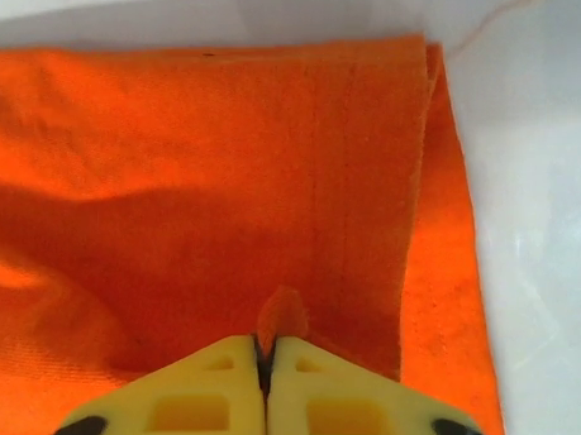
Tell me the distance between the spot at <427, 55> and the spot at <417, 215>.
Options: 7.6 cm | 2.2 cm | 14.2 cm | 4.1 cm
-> 4.1 cm
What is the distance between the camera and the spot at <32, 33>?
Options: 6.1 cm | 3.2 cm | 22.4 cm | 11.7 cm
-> 11.7 cm
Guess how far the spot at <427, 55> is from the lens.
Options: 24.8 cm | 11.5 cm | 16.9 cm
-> 11.5 cm
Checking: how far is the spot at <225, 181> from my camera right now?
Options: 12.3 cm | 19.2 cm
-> 12.3 cm
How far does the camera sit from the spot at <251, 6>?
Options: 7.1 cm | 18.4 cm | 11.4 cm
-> 11.4 cm
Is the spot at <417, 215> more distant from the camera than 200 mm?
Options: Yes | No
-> No
